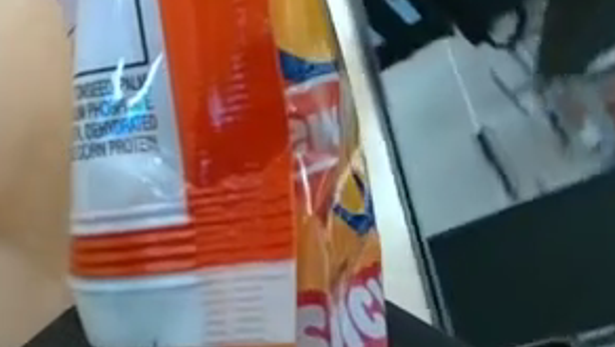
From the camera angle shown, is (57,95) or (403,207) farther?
(403,207)

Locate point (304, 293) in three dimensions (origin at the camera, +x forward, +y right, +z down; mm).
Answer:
(69, -1, 12)

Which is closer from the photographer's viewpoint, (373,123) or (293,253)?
(293,253)

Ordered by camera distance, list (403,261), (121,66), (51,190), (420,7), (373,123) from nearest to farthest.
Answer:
(121,66)
(51,190)
(403,261)
(373,123)
(420,7)

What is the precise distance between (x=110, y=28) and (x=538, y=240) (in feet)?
8.056

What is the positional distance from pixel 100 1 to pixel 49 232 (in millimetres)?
101

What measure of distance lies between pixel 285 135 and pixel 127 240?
0.062 feet

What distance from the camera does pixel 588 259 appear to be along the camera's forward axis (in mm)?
2240

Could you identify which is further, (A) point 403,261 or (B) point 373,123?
(B) point 373,123

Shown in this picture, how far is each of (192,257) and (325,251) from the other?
0.045ft

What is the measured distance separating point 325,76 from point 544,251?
7.903ft

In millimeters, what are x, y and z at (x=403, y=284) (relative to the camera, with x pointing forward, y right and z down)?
(317, 41, 50)

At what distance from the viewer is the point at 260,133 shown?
0.067 m

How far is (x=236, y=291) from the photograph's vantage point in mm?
67

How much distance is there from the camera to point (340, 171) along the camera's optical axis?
2.88 inches

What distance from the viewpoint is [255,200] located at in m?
0.067

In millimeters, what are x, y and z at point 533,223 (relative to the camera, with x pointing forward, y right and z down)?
(2449, 730, 170)

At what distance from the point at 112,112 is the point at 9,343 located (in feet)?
0.290

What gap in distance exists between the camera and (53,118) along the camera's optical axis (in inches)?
6.79

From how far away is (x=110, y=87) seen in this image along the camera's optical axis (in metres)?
0.067

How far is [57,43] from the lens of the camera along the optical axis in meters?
0.187

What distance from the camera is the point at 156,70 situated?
6.6 centimetres

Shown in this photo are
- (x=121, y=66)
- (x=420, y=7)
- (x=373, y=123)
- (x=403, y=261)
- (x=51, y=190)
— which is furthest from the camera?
(x=420, y=7)
